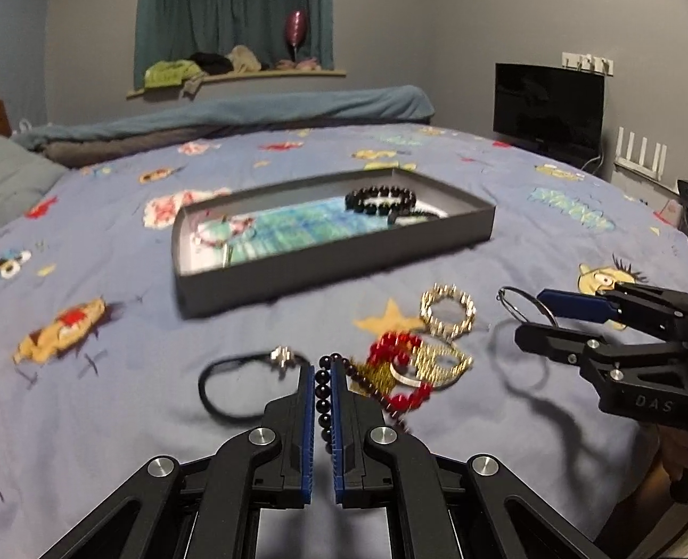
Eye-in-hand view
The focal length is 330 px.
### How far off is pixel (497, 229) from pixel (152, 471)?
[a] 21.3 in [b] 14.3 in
[b] 14.3 in

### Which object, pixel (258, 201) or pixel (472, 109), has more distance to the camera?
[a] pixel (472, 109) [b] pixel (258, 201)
[a] pixel (472, 109)

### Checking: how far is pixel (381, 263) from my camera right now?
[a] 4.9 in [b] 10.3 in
[b] 10.3 in

